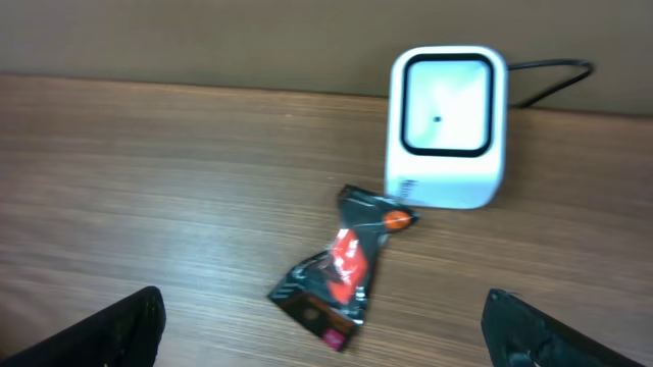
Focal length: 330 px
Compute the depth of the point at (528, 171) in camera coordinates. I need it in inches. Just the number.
12.3
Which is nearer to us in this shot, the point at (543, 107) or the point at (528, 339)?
point at (528, 339)
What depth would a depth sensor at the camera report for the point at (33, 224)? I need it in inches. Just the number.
15.0
